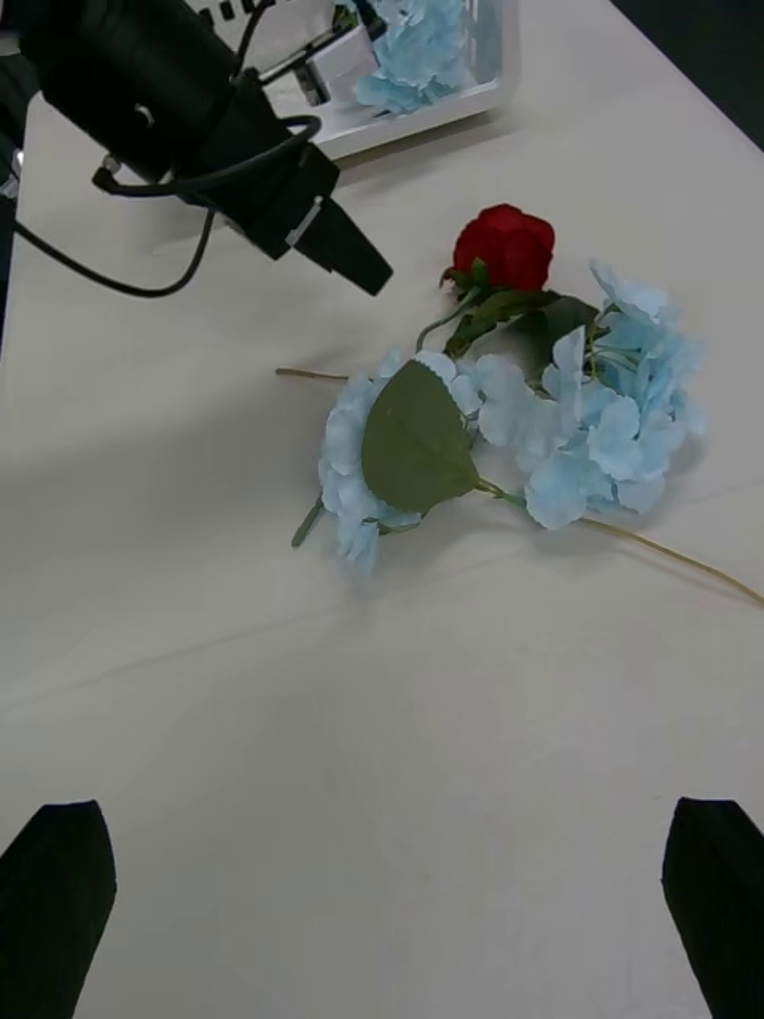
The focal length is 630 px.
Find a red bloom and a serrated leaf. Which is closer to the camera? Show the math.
Red bloom: pixel (516, 249), depth ~ 46.1 cm
Serrated leaf: pixel (414, 443), depth ~ 36.7 cm
Comparison: 36.7 < 46.1
Closer: serrated leaf
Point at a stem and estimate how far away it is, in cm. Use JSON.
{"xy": [476, 292], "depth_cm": 48.3}
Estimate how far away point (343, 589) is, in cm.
41.4
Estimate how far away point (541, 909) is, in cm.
31.0
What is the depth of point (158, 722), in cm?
39.3
